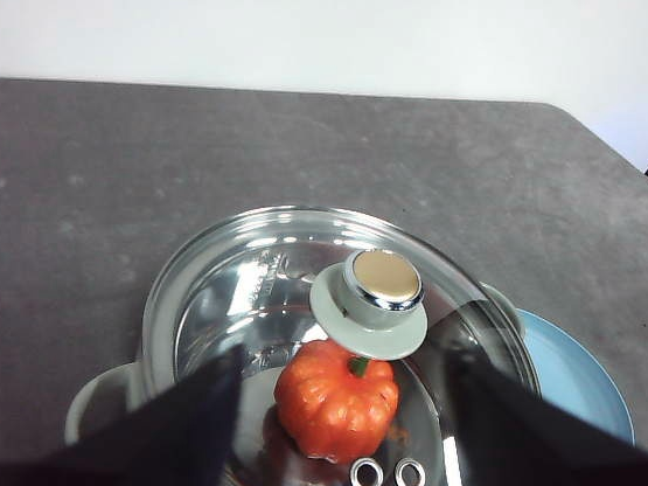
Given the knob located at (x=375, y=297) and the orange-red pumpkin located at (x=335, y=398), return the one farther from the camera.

The orange-red pumpkin is the farther one.

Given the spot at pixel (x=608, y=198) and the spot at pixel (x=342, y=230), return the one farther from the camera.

The spot at pixel (x=608, y=198) is the farther one.

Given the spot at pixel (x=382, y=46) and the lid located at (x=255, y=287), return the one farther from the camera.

The spot at pixel (x=382, y=46) is the farther one.

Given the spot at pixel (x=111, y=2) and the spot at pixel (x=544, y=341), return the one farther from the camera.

The spot at pixel (x=111, y=2) is the farther one.

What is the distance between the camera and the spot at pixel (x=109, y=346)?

The camera is 428 mm from the spot at pixel (x=109, y=346).

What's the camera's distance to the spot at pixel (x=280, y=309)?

Its depth is about 395 mm.

